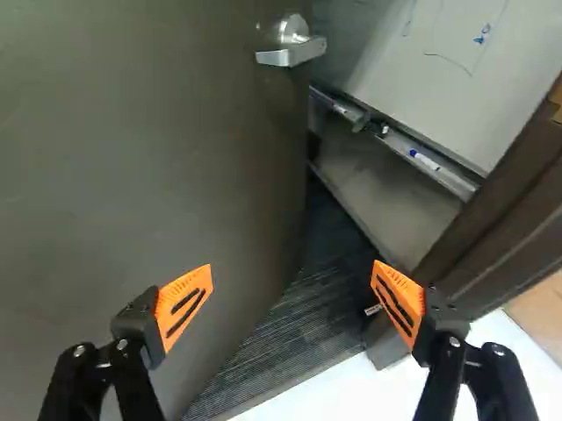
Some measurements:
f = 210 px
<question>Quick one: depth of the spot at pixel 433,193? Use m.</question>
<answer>The camera is separated from the spot at pixel 433,193 by 0.861 metres.</answer>
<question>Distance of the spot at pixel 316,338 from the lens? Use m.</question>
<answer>The spot at pixel 316,338 lies at roughly 0.940 metres from the camera.</answer>
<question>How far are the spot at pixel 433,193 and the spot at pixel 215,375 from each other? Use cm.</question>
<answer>A string stretched from the spot at pixel 433,193 to the spot at pixel 215,375 would measure 116.0 centimetres.</answer>
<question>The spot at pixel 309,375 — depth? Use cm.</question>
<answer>Along the camera's viewing axis, the spot at pixel 309,375 is 84.1 centimetres out.</answer>
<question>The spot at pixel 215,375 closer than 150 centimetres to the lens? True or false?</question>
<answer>true</answer>
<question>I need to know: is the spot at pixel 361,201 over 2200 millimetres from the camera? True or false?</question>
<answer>false</answer>
